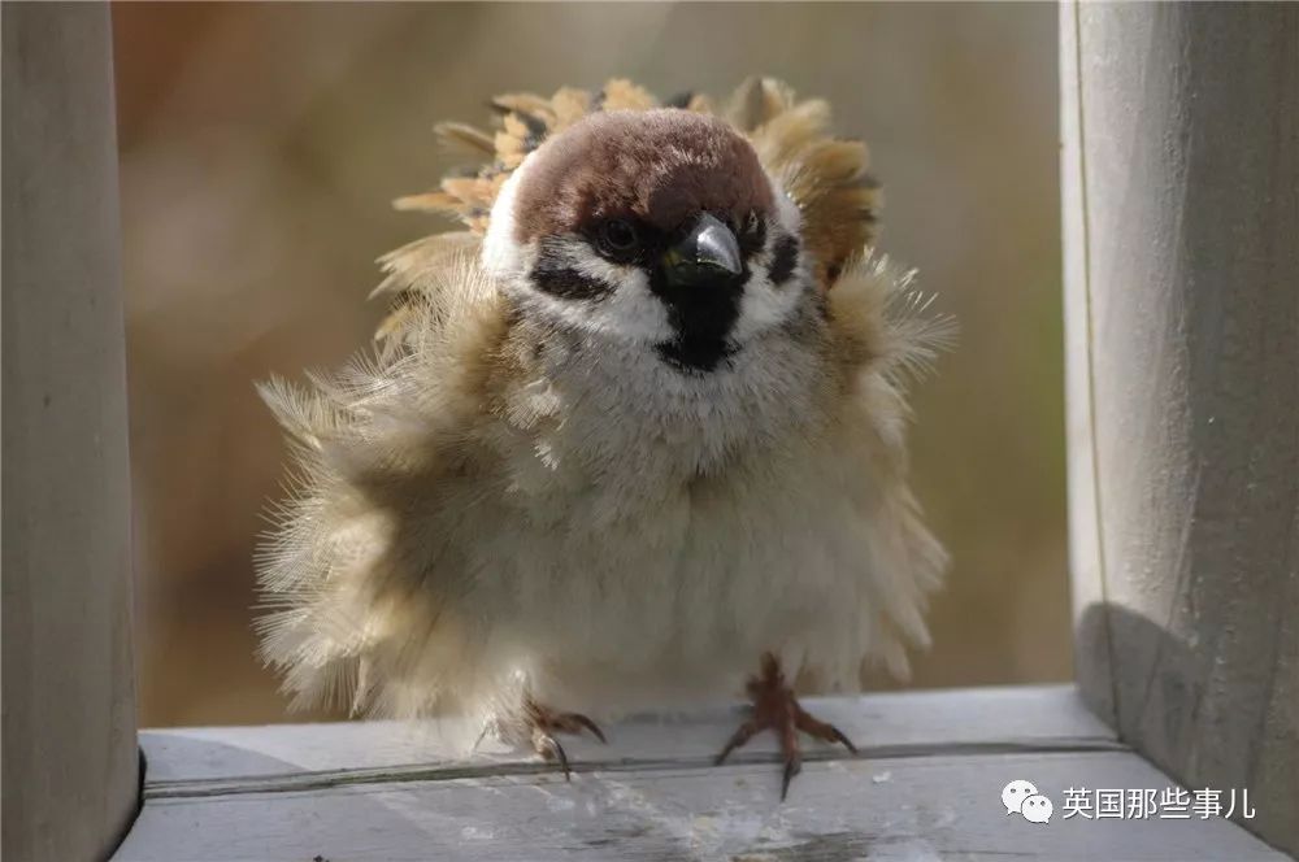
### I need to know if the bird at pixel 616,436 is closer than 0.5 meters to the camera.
yes

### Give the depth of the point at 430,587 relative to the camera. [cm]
30.1 centimeters

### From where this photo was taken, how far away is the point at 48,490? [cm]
25.3 centimeters

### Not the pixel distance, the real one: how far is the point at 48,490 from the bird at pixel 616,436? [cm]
7.4 centimeters

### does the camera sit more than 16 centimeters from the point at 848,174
yes

